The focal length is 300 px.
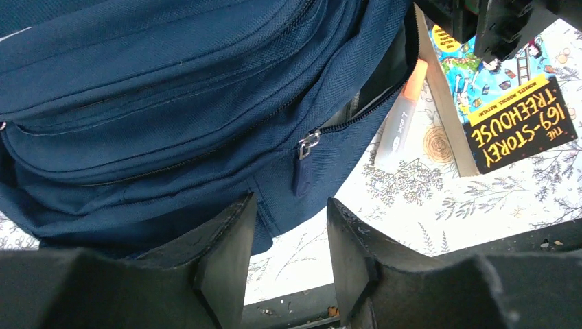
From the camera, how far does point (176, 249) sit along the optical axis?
0.265 feet

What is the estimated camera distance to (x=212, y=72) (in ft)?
0.433

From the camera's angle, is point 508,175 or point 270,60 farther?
point 508,175

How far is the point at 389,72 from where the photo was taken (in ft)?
0.541

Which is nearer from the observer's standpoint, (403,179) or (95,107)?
(95,107)

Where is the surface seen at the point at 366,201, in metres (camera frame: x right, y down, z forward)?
(0.072, 0.033, 0.287)

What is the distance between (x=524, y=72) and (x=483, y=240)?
0.175 metres

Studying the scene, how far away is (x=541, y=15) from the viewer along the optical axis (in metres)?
0.115

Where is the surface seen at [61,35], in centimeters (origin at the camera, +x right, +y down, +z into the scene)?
(-10.5, -6.0, 13.3)

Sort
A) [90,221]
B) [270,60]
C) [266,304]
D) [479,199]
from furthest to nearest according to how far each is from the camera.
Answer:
[479,199] → [266,304] → [90,221] → [270,60]

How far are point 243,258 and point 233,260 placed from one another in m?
0.019

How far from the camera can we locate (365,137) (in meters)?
0.168

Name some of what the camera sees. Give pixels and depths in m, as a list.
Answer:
- orange highlighter (404, 116): 0.288 m

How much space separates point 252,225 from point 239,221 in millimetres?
26

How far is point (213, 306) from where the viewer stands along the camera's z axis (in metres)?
0.071

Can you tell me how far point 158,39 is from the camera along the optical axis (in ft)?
0.421

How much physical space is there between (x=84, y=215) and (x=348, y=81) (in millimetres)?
163

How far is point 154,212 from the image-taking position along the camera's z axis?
158mm
